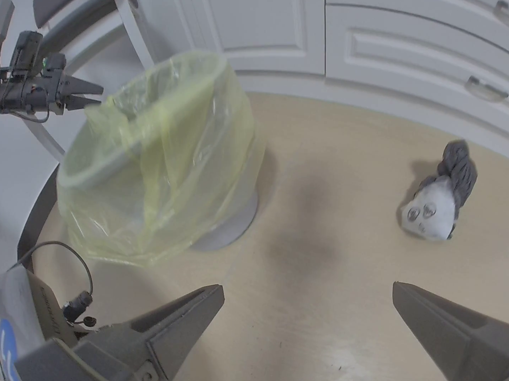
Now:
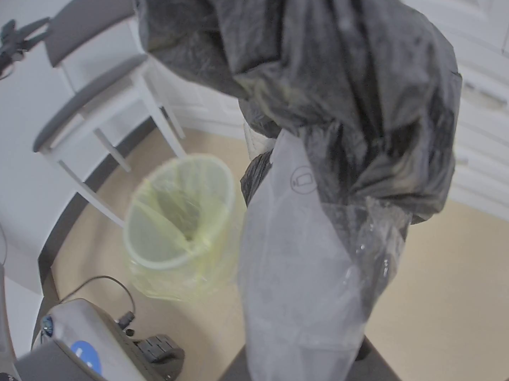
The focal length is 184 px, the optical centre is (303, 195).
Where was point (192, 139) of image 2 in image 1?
hidden
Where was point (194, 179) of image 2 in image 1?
[174, 87]
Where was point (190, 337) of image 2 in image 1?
hidden
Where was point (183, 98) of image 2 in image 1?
[172, 49]
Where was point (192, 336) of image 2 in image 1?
hidden
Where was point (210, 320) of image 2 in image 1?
hidden
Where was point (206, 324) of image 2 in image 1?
hidden
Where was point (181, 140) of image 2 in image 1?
hidden
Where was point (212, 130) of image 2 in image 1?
hidden
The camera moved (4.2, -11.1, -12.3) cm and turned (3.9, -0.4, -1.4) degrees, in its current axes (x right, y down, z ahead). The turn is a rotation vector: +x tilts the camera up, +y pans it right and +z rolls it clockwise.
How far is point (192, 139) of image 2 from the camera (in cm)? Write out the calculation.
In image 1: hidden, so can't triangulate
Estimated depth ≈ 78.2 cm
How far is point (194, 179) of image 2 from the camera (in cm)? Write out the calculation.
In image 1: (174, 87)
Lens distortion: too large to triangulate
Estimated depth ≈ 34.0 cm
